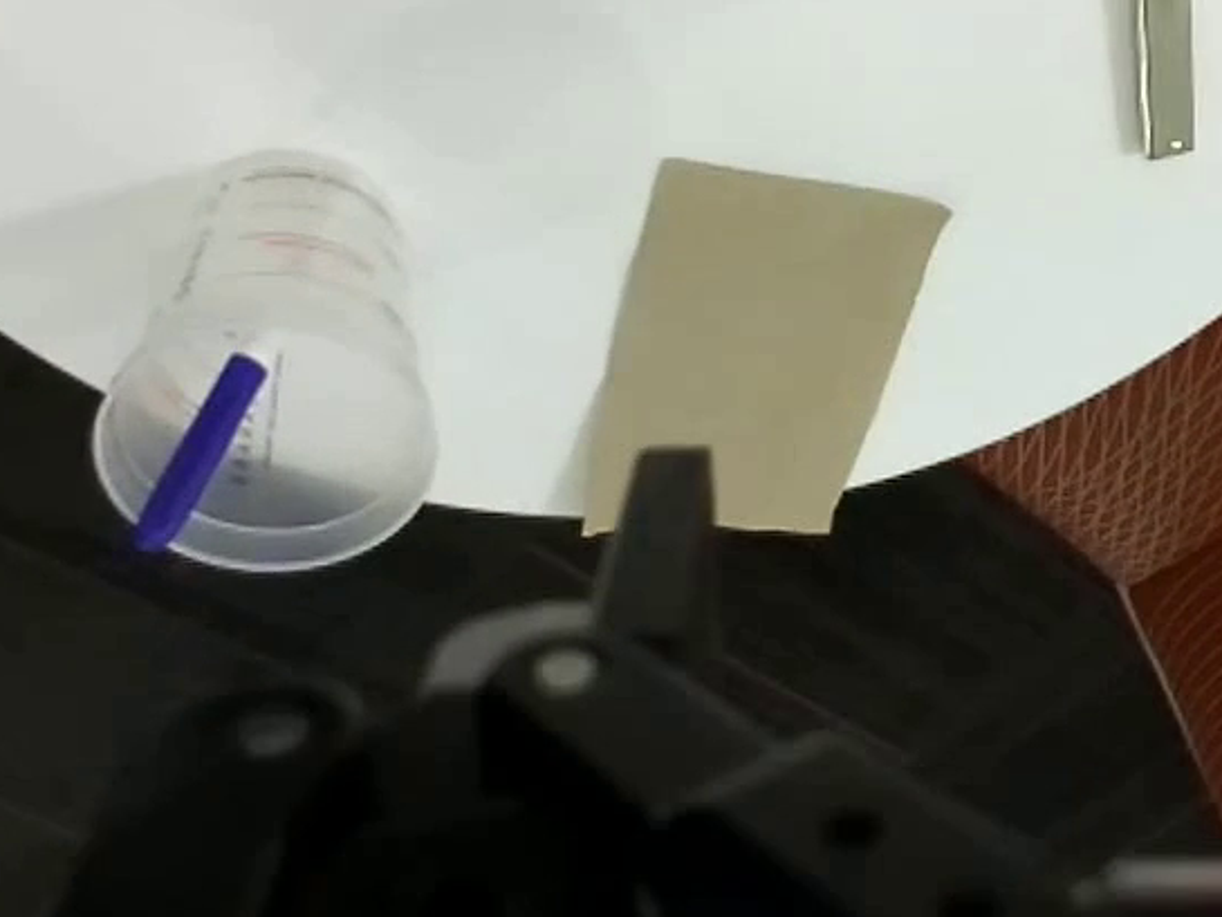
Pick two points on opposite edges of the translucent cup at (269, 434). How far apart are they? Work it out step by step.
Real size ≈ 12.4 cm
Opposite edges: (208, 562), (383, 201)
Apparent size = √((383 − 208)² + (562 − 201)²) = 401 px
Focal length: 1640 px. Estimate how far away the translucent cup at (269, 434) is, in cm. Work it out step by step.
Depth = focal length × real size ÷ apparent size = 1640 × 12.4 ÷ 401 = 50.7 cm
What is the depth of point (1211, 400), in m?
1.114
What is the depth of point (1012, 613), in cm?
191.6
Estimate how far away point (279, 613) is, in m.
1.652
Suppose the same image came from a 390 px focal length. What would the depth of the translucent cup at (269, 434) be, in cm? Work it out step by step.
Depth = focal length × real size ÷ apparent size = 390 × 12.4 ÷ 401 = 12.1 cm
